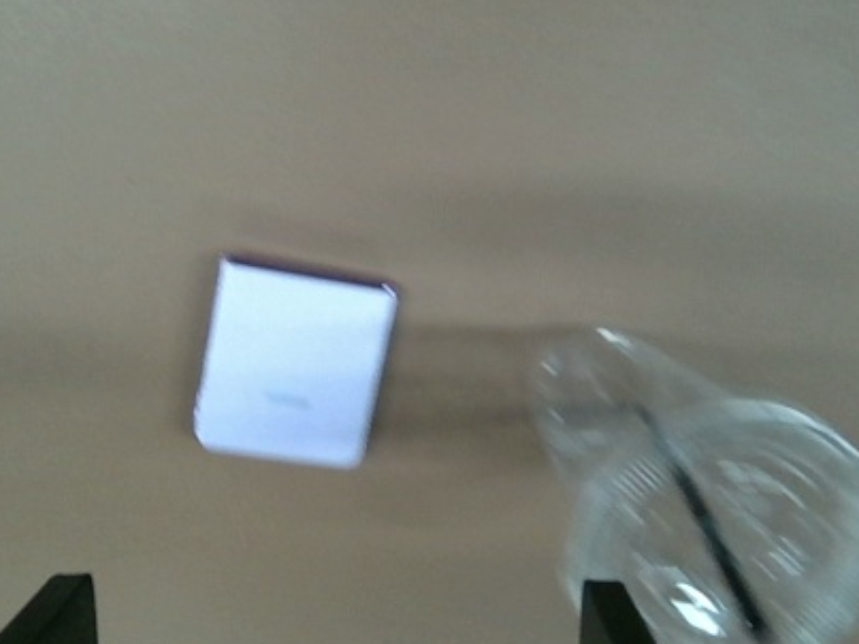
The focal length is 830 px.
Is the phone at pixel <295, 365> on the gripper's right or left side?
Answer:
left
